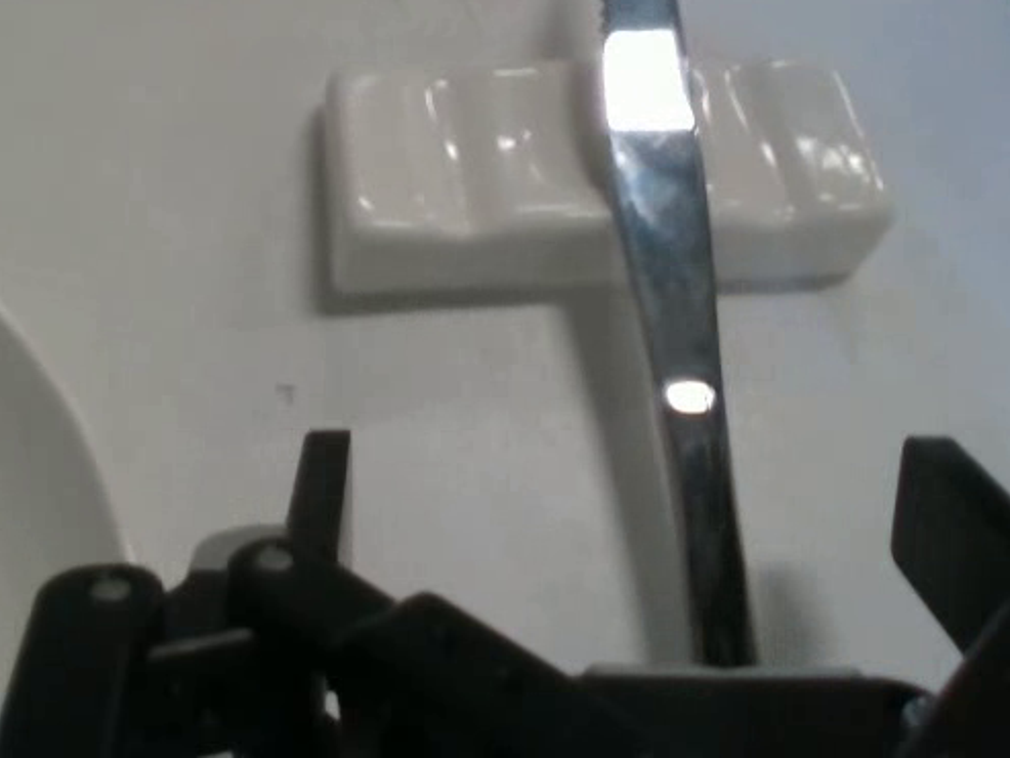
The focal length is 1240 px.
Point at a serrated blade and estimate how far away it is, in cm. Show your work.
Location: (658, 175)
Endpoints: (626, 254), (709, 245)
Size in pixels = sqrt((709 - 626)^2 + (254 - 245)^2) = 83 px
Real size: about 1.5 cm
Distance = focal length * real size / size in pixels = 1240 * 1.5 / 83 = 22.4 cm
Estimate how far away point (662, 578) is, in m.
0.211
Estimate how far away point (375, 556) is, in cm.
20.8
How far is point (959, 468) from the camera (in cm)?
15.6
